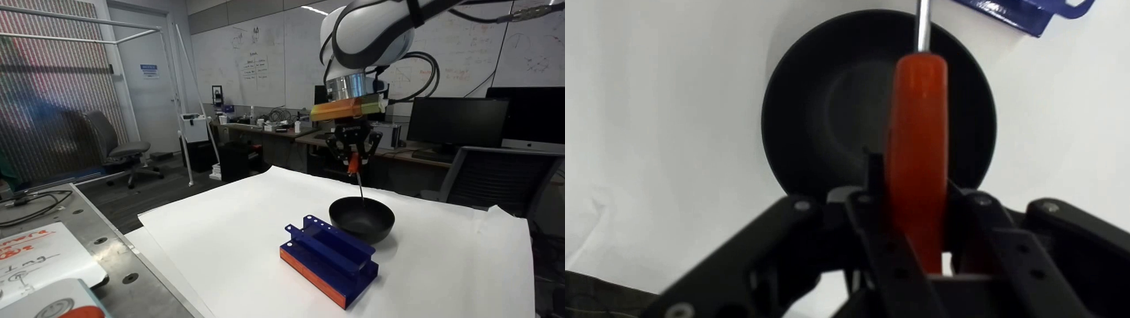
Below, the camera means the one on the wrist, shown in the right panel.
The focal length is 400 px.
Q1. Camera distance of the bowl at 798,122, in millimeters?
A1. 329 mm

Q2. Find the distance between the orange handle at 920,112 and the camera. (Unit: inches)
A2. 5.2 in

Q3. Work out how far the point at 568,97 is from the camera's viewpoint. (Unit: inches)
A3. 14.6 in

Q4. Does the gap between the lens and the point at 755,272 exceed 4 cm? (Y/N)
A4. Y

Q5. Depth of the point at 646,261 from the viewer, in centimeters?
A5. 42.8 cm

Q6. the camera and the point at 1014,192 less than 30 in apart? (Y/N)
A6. Y

